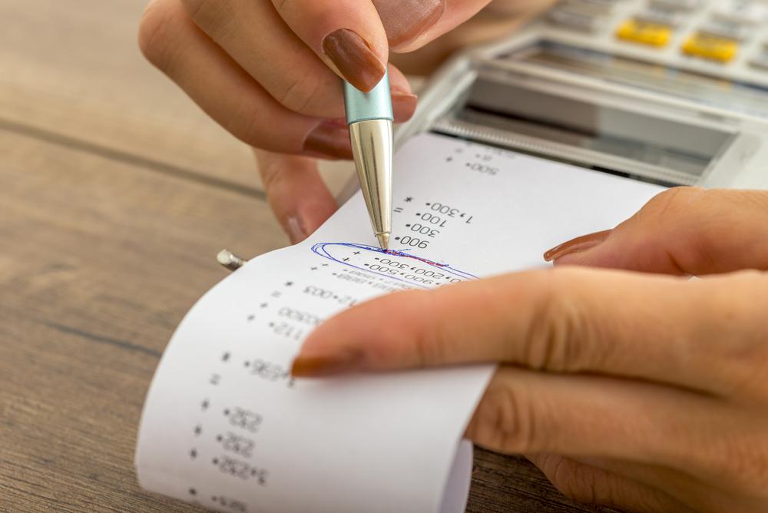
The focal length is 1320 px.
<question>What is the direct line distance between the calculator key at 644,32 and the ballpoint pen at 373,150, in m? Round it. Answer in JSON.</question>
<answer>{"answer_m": 0.11}</answer>
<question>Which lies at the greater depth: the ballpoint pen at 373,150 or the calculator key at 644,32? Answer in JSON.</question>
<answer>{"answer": "calculator key"}</answer>
